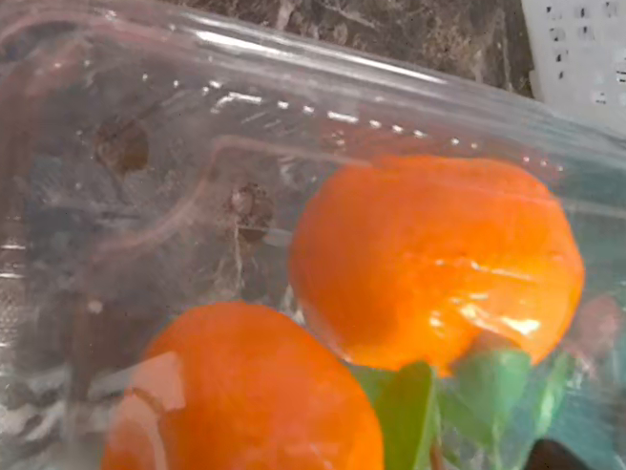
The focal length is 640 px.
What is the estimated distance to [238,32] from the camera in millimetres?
192

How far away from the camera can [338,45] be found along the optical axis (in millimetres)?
232

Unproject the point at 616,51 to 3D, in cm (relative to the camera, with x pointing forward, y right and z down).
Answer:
(32.8, 14.2, -8.5)

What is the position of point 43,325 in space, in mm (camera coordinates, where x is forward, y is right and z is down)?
(149, -64, 20)

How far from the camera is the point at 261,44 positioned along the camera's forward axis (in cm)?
20.0

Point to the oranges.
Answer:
(427,260)

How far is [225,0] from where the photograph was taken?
187 mm

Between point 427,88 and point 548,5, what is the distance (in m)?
0.10

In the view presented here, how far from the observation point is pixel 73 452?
15.8 cm

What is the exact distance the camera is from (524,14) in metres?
0.36

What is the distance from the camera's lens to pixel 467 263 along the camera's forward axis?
0.16 meters

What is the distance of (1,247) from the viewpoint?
13.9 centimetres
